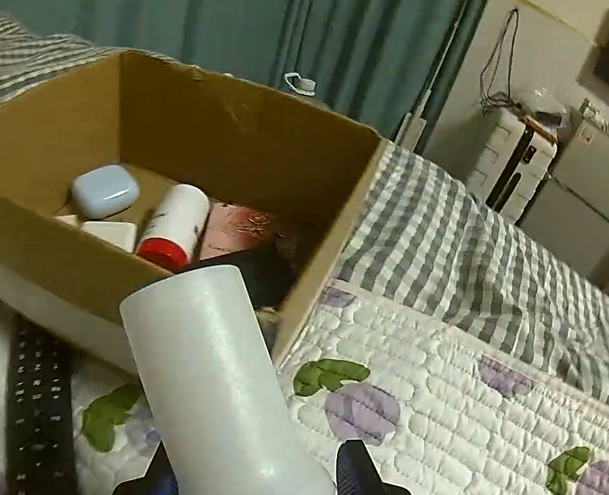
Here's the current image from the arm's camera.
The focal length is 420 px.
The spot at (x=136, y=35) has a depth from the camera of 1.24 metres.
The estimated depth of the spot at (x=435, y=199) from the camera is 0.41 metres.
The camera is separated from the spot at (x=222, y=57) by 1.75 metres.
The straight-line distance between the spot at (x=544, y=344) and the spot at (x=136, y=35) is 1.46 metres.
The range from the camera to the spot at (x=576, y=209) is 1.45 metres.
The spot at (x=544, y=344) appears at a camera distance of 0.28 metres.
